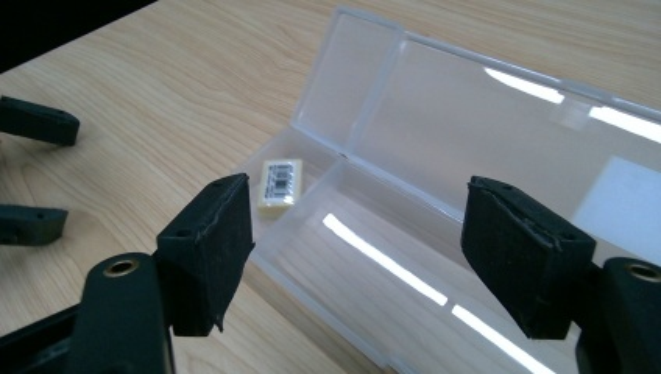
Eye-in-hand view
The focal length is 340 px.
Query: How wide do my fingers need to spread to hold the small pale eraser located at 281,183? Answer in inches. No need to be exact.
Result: about 1 inch
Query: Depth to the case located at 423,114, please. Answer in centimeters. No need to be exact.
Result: about 17 centimeters
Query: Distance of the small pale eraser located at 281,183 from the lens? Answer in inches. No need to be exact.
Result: about 8 inches
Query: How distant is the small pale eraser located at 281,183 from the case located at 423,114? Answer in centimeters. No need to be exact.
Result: about 8 centimeters
